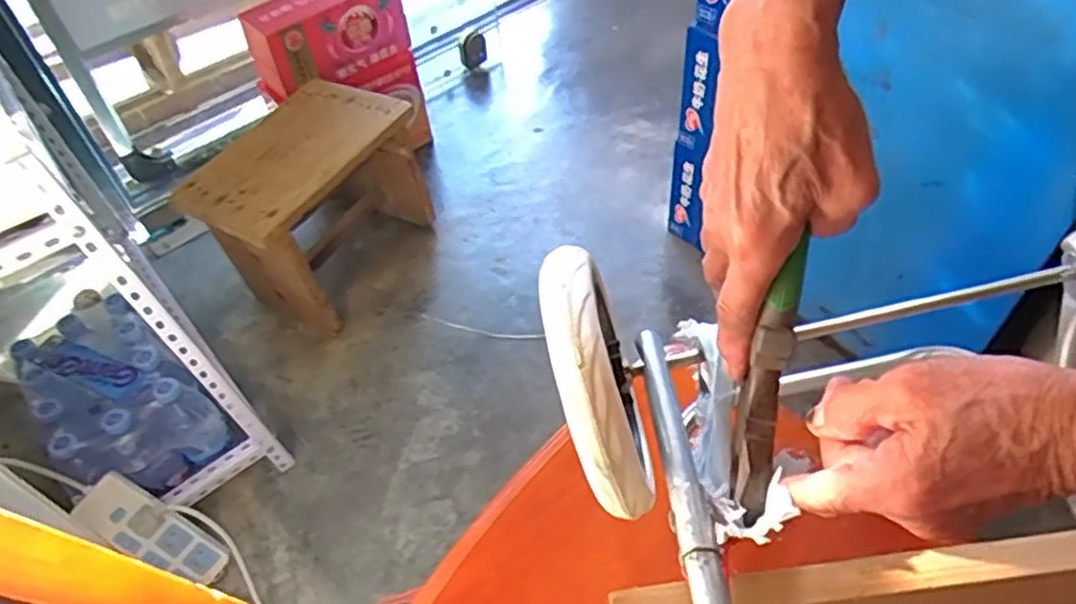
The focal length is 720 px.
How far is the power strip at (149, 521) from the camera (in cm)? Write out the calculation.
Opposite edges: (87, 491), (218, 578)
Actual size ≈ 20.2 cm
Size in the image = √((218 − 87)² + (578 − 491)²) = 157 px
Depth = focal length × actual size ÷ size in the image = 720 × 20.2 ÷ 157 = 92.6 cm
